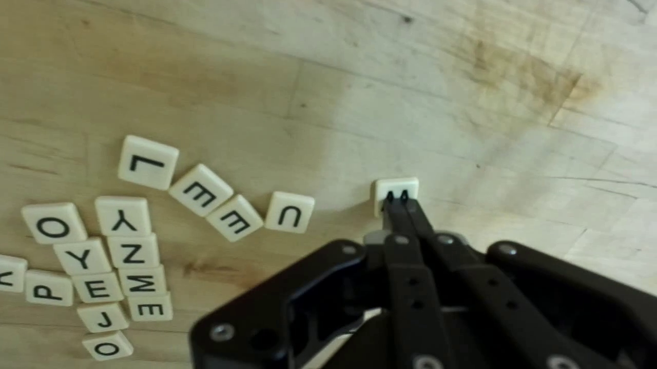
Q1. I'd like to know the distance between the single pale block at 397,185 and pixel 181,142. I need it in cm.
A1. 9.1

